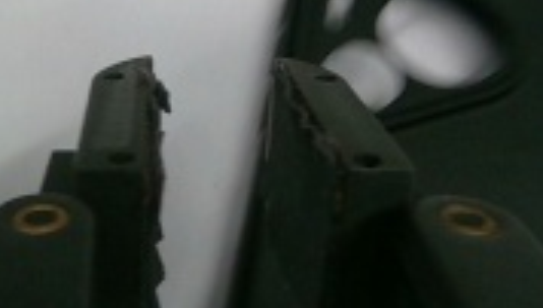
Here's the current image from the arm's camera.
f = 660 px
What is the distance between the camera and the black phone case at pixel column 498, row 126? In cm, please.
15.6 centimetres.
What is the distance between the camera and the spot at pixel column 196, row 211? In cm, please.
13.9 centimetres.
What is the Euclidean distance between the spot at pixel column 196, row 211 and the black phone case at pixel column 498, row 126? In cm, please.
6.9 centimetres.
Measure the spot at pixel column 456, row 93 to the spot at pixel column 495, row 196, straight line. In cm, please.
2.5 centimetres.
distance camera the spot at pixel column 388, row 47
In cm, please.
16.5 centimetres.
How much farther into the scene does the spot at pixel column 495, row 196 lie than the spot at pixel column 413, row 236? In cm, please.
7.1 centimetres.
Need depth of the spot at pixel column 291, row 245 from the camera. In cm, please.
9.4 centimetres.
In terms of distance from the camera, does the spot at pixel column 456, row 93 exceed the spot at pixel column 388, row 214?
Yes.
